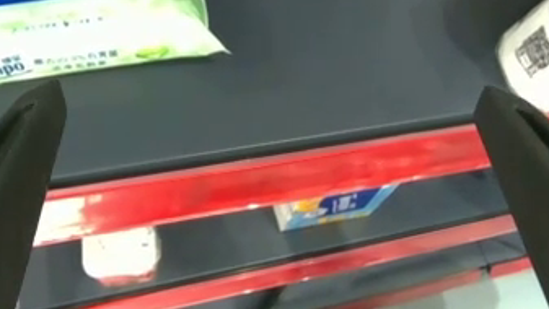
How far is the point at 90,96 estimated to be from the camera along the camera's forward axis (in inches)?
12.91

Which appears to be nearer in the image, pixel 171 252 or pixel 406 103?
pixel 406 103

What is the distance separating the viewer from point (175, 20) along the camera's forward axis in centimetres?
31.0

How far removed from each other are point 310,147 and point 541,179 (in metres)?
0.246

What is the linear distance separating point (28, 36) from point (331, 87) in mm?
192

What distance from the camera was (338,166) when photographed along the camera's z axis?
0.357m

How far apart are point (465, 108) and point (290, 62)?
12.2 cm

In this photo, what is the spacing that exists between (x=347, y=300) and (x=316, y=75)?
0.931m

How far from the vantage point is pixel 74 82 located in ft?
1.085

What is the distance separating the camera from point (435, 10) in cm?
40.0

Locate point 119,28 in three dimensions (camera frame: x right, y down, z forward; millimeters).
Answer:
(-91, -74, 302)

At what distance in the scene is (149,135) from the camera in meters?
0.324

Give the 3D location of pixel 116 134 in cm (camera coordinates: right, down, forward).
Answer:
(-9.8, -1.3, 32.1)

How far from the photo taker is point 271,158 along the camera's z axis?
0.337 metres

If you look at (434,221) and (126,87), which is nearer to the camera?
(126,87)

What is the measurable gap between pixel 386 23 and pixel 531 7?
12.2 centimetres

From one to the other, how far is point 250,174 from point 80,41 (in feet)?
0.427

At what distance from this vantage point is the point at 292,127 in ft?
1.124

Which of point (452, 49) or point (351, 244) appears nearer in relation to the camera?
point (452, 49)

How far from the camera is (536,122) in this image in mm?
108

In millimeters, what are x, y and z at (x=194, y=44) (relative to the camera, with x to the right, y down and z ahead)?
(-49, -67, 320)
